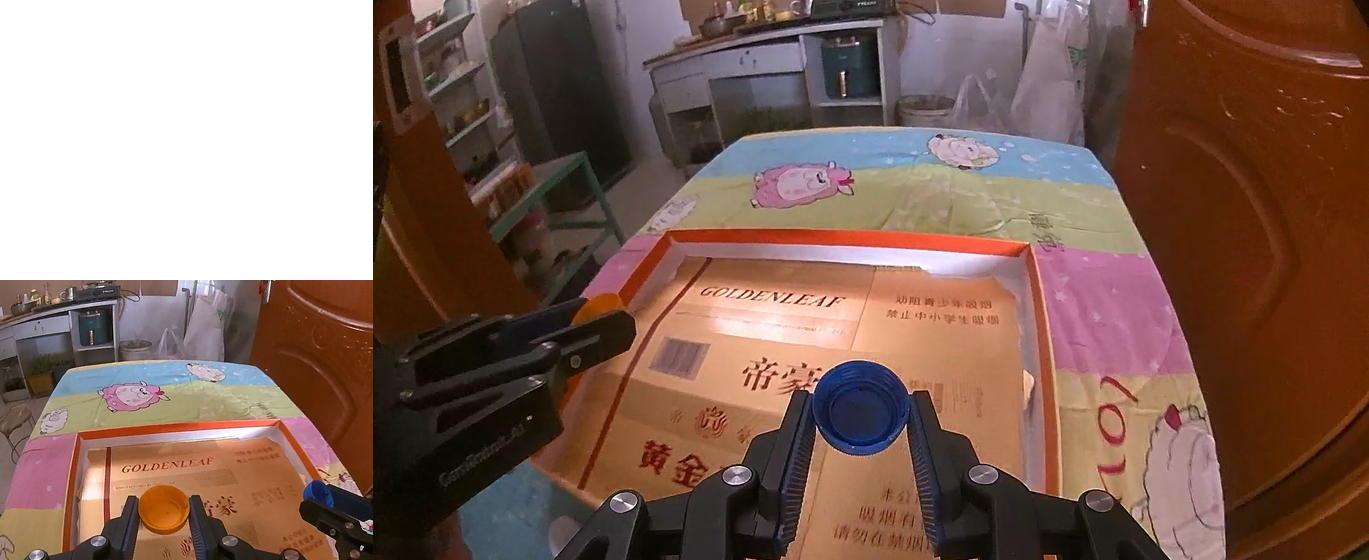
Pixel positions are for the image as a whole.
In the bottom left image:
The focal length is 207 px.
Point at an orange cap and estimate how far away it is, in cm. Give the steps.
Position in the image: (163, 509)
Edges: (160, 535), (166, 484)
Apparent span = √((166 − 160)² + (535 − 484)²) = 51 px
True span ≈ 2.9 cm
Depth = focal length × true span ÷ apparent span = 207 × 2.9 ÷ 51 = 11.8 cm
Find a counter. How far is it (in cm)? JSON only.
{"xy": [234, 401], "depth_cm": 38.0}
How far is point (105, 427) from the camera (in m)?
0.309
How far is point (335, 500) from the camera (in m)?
0.128
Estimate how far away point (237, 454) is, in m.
0.270
